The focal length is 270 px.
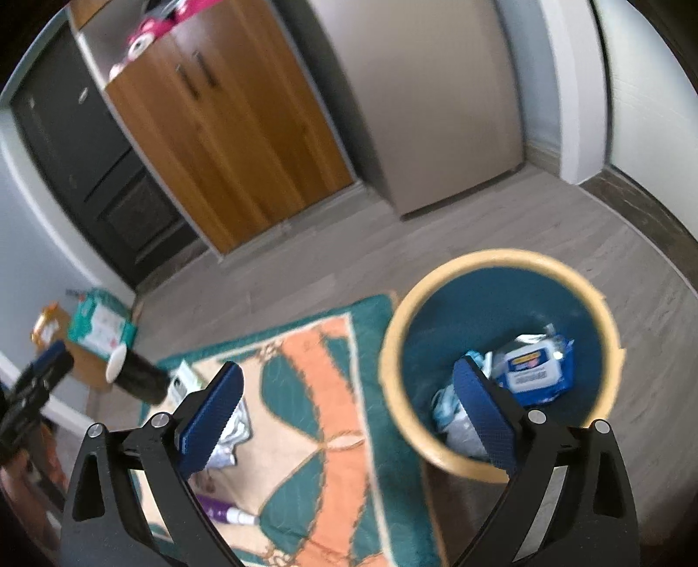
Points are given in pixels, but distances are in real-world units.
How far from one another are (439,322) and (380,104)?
1.792 ft

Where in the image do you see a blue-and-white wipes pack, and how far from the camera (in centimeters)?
(532, 370), 28.7 centimeters

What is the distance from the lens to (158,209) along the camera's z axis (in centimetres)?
119.0

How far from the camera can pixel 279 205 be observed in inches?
35.61

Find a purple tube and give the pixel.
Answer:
(222, 515)

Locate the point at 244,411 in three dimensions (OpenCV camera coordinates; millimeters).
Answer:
(-140, 165, 313)

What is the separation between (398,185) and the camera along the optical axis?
2.355 ft

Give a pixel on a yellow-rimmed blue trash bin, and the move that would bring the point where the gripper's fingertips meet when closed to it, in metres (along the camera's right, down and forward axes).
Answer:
(392,344), offset (0.042, 0.021, 0.140)

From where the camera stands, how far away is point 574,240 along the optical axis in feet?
1.74

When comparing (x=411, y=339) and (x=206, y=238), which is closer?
(x=411, y=339)

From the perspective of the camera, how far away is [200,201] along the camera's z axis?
799 millimetres

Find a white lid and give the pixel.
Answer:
(116, 363)

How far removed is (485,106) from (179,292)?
1465 mm

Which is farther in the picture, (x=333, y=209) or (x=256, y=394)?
(x=333, y=209)

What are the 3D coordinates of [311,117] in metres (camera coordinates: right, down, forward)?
(-0.123, -0.550, 0.731)

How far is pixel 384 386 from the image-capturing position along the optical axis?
243 mm

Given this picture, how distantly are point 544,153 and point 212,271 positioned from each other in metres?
1.46

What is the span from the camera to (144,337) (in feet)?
3.39

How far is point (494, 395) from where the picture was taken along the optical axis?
0.254ft

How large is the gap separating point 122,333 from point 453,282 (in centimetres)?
147.1

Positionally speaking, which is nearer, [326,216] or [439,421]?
[439,421]
